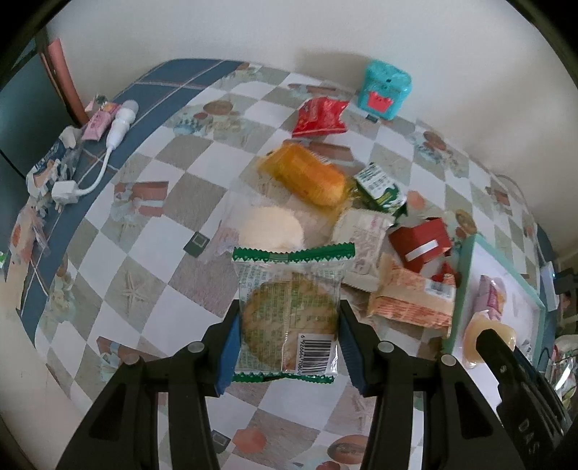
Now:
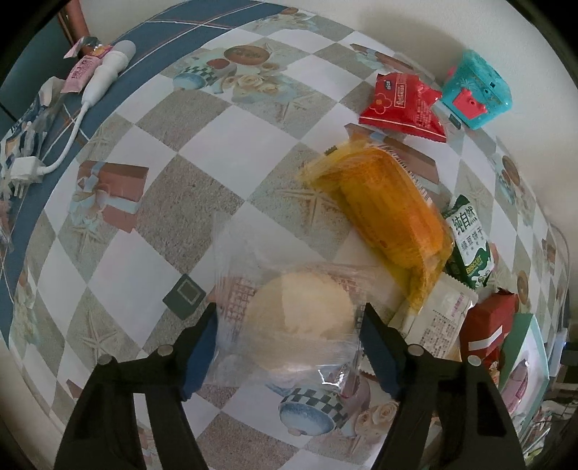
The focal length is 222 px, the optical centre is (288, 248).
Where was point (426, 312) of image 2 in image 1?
[347, 227]
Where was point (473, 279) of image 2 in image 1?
[385, 206]
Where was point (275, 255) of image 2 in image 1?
[247, 213]
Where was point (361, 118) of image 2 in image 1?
[293, 134]
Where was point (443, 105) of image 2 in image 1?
[359, 109]
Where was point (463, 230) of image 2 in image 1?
[368, 179]
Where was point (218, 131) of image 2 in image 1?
[208, 157]
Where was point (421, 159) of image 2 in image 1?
[338, 149]
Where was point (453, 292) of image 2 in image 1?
[367, 215]
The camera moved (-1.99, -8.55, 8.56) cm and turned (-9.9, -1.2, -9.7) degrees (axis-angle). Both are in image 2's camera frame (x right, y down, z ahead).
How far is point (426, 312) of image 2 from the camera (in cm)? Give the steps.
Same point in image 1: (347, 227)
Lens distortion: too large to triangulate
Estimated depth ~ 11.7 cm
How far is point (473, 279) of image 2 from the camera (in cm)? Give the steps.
Same point in image 1: (385, 206)
Lens distortion: too large to triangulate
Estimated depth ~ 12.1 cm
